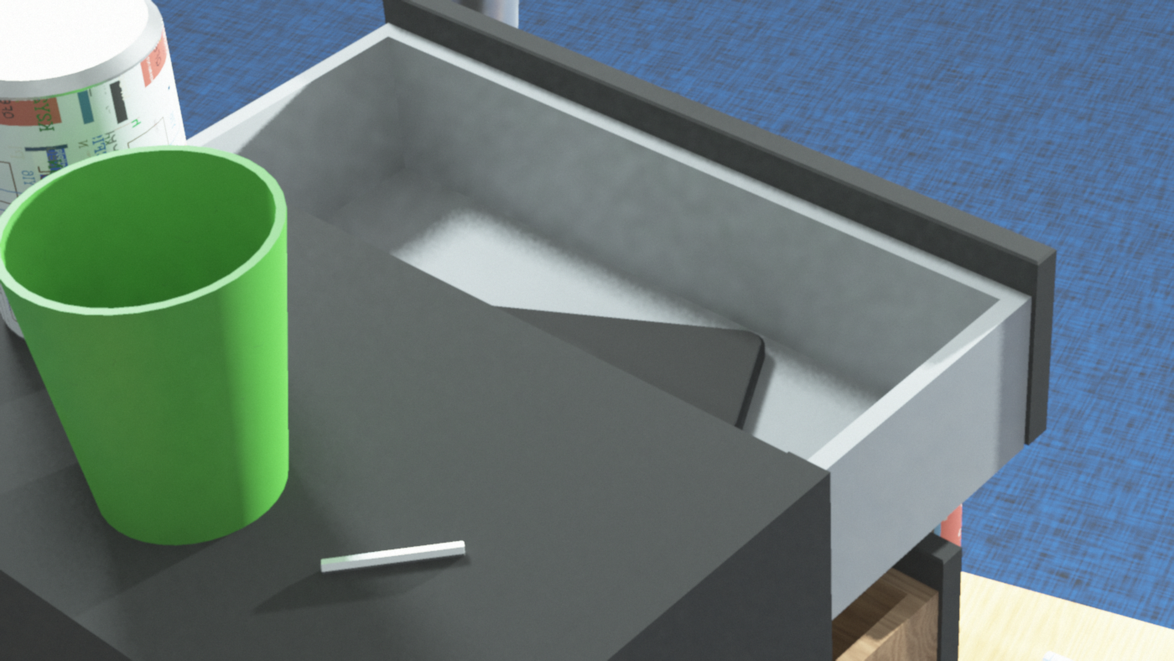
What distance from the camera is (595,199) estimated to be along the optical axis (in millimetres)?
1042

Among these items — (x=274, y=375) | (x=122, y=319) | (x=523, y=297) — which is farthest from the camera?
(x=523, y=297)

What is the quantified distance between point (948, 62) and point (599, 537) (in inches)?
102.07

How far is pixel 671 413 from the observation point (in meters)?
0.813

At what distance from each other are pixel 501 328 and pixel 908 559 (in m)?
0.194

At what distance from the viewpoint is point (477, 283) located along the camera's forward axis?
1053 millimetres

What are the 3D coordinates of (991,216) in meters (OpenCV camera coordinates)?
(0.484, -0.136, 2.999)

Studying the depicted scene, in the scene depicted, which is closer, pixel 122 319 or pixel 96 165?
pixel 122 319

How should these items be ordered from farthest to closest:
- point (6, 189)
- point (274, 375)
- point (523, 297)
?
point (523, 297) > point (6, 189) > point (274, 375)

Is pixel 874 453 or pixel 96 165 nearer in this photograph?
pixel 96 165

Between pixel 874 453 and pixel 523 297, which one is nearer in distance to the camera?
pixel 874 453

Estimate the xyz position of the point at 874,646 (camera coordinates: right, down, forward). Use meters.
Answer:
(0.105, 0.116, 0.919)

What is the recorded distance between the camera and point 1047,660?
1304mm

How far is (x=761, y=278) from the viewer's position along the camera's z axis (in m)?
0.993

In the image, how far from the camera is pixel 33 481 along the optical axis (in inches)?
31.76

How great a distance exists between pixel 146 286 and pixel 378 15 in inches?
107.13

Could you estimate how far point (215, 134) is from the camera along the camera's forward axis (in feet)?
3.383

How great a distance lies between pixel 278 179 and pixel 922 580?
32.7 cm

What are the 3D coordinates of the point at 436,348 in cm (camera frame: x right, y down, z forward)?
(-5.1, 0.6, 84.9)

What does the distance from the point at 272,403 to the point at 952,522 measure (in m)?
0.578

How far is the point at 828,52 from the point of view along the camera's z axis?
10.903 feet

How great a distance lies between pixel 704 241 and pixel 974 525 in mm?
1616

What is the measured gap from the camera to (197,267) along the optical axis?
0.794 m
